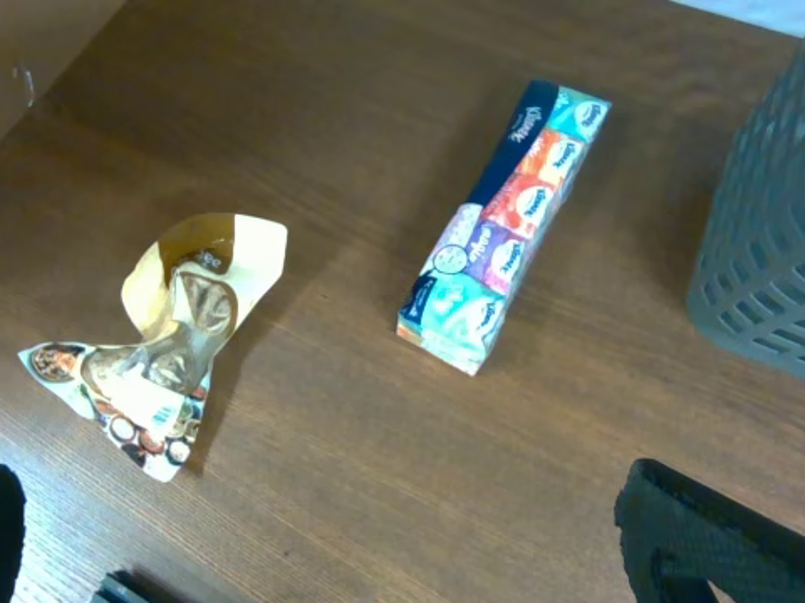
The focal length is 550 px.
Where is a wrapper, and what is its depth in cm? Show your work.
Pixel: (135, 386)
Edge pixels: (93, 419), (262, 219)
Span in the image = √((262 - 93)² + (419 - 219)²) = 262 px
Physical span ≈ 19.9 cm
Distance from the camera = focal length × physical span / span in the image = 550 × 19.9 / 262 = 41.8 cm
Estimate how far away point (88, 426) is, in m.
0.442
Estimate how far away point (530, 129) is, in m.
0.458
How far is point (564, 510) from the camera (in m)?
0.401
